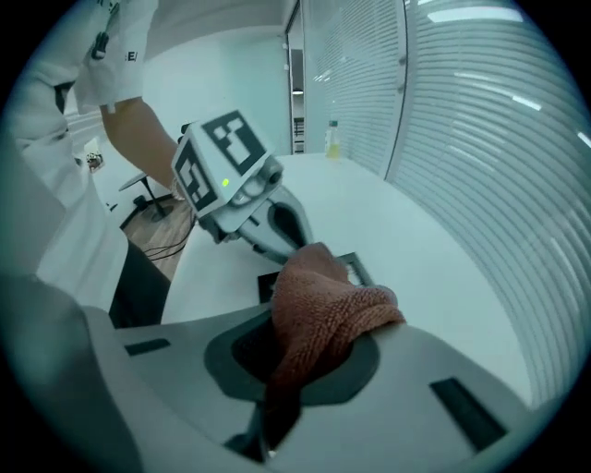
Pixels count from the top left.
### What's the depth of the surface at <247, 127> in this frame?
4.3 in

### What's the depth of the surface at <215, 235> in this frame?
5.6 in

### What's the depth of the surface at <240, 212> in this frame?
5.2 in

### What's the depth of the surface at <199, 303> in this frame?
6.5 in

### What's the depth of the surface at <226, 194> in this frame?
3.7 in

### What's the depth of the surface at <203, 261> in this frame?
8.7 in

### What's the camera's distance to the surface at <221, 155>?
3.6 in

